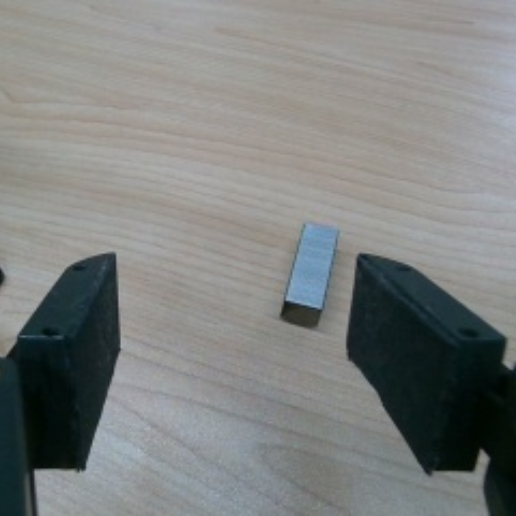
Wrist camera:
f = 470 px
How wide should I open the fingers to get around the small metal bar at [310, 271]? 1.3 cm.
